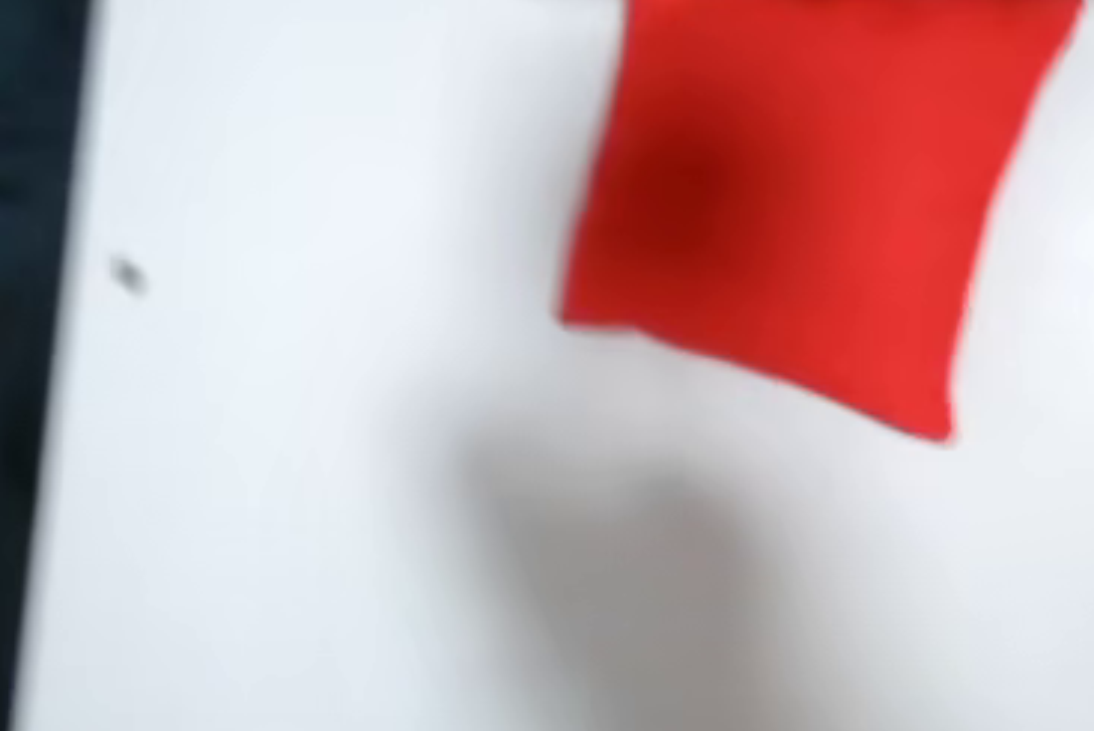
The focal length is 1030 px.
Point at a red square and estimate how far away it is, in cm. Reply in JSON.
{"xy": [809, 138], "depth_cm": 19.5}
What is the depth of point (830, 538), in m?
0.20
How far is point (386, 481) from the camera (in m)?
0.24
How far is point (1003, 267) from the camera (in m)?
0.19
